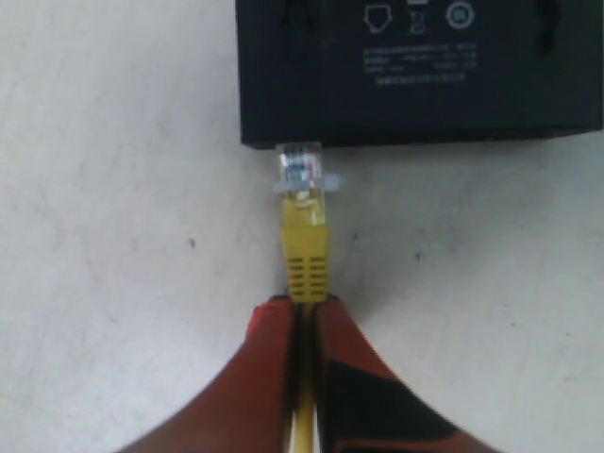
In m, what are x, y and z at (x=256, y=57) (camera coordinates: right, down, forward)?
(-0.010, -0.032, 0.101)

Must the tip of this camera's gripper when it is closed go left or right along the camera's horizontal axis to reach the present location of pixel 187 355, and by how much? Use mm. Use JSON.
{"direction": "left", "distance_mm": 34}

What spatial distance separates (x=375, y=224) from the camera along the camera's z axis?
0.423ft

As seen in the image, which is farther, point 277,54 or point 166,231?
point 166,231

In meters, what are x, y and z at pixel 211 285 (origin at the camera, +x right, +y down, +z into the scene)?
(-0.025, 0.022, 0.130)

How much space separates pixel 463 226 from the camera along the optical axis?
0.13 metres

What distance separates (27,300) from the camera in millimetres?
131

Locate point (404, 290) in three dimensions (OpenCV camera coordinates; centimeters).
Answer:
(2.9, 2.4, 13.0)

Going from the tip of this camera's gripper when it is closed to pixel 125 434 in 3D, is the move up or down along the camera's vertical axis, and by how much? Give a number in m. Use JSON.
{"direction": "down", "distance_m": 0.033}

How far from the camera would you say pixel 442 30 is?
0.10 m

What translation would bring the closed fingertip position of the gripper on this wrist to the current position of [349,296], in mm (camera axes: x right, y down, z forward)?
(12, -6, 10)

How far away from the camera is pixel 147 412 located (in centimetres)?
13.2

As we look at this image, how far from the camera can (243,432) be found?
6.2cm

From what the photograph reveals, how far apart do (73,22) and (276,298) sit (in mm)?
93

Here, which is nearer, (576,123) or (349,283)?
(576,123)

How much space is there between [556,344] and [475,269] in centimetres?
3.1

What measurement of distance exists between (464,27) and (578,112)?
30 millimetres

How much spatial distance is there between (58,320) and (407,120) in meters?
0.11

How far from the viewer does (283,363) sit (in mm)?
83

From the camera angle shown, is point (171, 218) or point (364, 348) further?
point (171, 218)

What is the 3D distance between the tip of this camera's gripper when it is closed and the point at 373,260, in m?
0.03

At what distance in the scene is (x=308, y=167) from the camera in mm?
104

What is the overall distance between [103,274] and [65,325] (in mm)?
18

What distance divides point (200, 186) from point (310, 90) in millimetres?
46

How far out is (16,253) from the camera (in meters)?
0.13
